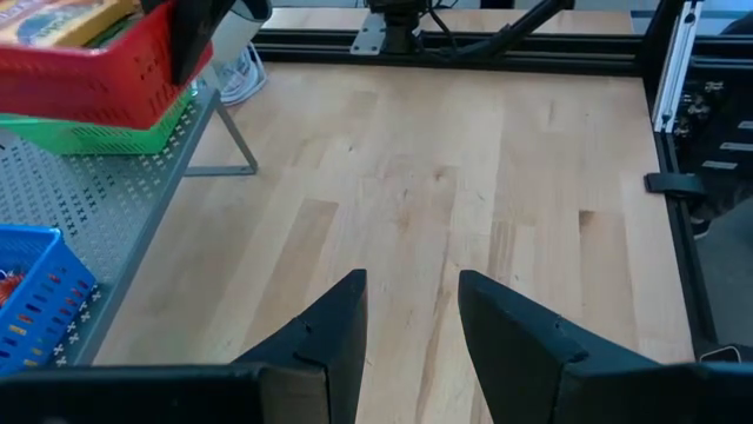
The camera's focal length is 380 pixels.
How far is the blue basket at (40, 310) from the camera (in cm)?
26.3
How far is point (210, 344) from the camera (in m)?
0.395
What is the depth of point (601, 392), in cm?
4.9
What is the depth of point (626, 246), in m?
0.399
